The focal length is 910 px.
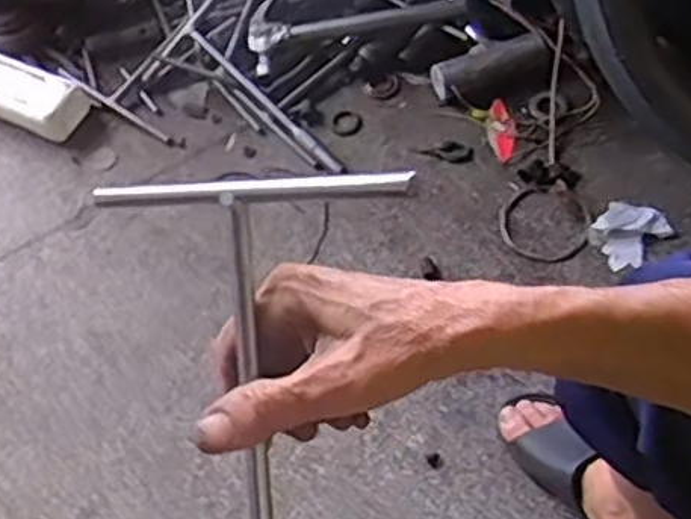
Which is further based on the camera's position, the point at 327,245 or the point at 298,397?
the point at 327,245

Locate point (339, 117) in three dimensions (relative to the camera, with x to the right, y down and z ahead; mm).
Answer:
(-8, -190, 1215)

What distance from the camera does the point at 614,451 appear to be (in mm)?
591

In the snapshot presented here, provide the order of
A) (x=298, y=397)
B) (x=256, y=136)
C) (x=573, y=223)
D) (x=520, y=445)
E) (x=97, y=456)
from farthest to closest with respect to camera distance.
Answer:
(x=256, y=136) > (x=573, y=223) > (x=97, y=456) > (x=520, y=445) > (x=298, y=397)

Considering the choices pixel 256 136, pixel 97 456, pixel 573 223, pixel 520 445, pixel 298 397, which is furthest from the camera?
pixel 256 136

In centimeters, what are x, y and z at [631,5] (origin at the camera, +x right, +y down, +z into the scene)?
(32.2, -28.6, 101.0)

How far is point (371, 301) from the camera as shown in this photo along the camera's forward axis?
0.378 meters

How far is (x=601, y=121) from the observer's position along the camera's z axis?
116.9cm

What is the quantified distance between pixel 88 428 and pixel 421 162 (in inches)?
20.30

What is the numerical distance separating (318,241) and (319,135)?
0.561 ft

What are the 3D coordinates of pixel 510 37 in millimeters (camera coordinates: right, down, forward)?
(223, -301, 1221)

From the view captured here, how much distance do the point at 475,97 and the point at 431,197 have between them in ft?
0.585

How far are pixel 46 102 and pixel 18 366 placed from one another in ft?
1.181

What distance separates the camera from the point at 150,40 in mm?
1297

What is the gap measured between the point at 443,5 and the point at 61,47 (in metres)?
0.545

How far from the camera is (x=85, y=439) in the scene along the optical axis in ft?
3.251

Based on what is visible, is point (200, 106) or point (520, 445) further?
point (200, 106)

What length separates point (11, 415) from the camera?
101.6 cm

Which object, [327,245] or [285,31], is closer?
[327,245]

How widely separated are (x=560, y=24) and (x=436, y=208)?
32.1 cm

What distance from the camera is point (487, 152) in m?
1.158

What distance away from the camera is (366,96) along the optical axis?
4.005ft

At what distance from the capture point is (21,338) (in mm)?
1079
